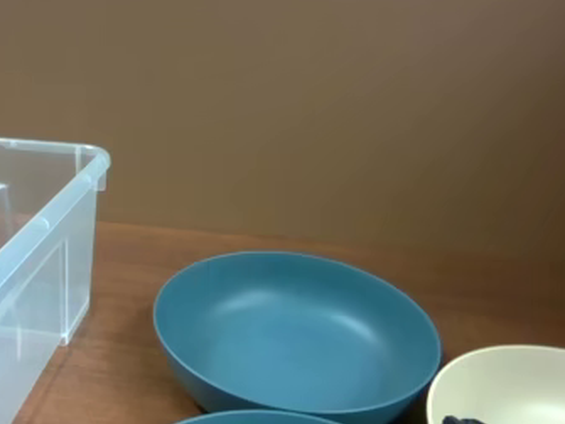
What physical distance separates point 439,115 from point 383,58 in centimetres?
8.2

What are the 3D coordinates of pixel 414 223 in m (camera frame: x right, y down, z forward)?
(0.140, 0.014, 0.633)

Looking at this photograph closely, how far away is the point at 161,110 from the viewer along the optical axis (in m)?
0.58

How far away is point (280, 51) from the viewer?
1.829 ft

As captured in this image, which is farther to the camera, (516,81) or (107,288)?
(516,81)

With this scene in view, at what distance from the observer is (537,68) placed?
57.2 centimetres

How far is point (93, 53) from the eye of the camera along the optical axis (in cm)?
55.2

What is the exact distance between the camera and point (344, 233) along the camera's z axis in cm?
63.6

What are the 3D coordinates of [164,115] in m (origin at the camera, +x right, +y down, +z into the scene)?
(-0.127, -0.103, 0.579)

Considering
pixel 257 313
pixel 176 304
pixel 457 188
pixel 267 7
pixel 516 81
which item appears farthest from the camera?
pixel 457 188

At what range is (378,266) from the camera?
1.940 feet

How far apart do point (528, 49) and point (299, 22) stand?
21.6 cm

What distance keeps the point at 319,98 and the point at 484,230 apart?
0.766 feet

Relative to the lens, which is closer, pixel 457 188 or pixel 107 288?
pixel 107 288

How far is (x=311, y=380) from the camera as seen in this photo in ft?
1.31

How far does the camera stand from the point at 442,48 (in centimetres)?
56.2

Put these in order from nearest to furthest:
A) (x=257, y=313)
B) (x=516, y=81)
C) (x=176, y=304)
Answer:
(x=176, y=304)
(x=257, y=313)
(x=516, y=81)

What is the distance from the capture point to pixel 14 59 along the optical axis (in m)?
0.55

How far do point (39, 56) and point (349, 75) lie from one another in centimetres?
32.2

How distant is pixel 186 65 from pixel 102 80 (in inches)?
3.62

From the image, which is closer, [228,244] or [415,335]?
[415,335]

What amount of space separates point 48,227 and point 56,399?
0.420 feet

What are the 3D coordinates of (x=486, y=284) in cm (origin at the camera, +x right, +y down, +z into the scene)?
(19.8, 7.3, 58.0)
